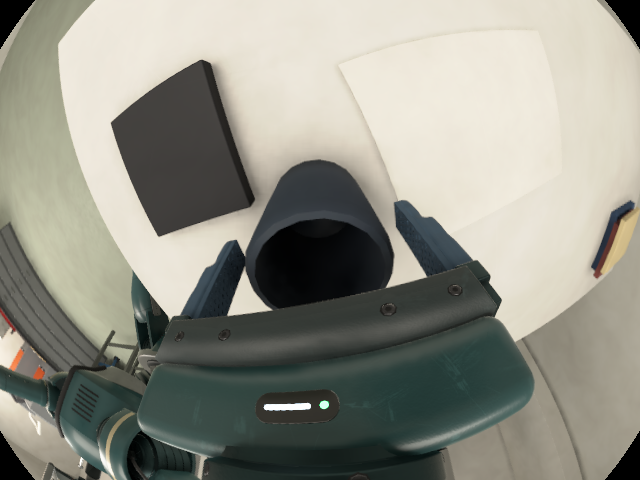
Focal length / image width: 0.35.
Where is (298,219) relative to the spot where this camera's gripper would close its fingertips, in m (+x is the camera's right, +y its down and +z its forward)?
(-0.007, -0.005, -0.045)

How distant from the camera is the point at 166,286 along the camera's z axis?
284 mm

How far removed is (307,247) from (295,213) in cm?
11.7

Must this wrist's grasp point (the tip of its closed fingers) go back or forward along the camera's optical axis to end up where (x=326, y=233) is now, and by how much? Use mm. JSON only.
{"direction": "forward", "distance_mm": 85}

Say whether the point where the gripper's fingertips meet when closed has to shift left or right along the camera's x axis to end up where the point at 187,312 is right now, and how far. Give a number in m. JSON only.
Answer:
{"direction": "left", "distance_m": 0.063}

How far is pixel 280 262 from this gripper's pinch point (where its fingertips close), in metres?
0.044

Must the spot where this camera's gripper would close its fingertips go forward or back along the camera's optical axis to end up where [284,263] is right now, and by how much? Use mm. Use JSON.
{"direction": "forward", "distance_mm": 28}

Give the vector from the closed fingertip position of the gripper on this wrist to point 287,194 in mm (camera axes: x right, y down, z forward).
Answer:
(-16, -22, -23)

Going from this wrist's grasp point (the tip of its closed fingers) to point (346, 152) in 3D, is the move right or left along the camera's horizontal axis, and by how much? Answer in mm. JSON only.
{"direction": "right", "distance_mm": 28}

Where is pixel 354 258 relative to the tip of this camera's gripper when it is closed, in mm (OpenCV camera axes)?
(32, 20, 31)

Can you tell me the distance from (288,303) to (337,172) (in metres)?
0.104

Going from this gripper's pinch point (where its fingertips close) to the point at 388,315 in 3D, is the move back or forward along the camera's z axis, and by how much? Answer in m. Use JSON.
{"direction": "back", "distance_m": 0.097}

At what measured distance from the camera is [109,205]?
21.0cm

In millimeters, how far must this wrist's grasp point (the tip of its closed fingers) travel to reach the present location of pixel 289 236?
71

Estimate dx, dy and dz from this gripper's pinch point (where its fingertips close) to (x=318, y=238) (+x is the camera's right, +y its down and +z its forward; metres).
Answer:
(0.001, 0.003, 0.086)

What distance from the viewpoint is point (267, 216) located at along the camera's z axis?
11.7cm

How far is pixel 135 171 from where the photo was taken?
17.5cm

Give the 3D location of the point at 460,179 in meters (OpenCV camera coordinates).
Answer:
(0.155, -0.067, 0.209)

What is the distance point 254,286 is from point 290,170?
111 millimetres

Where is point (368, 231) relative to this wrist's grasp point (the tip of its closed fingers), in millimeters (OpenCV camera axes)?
(28, 1, -41)
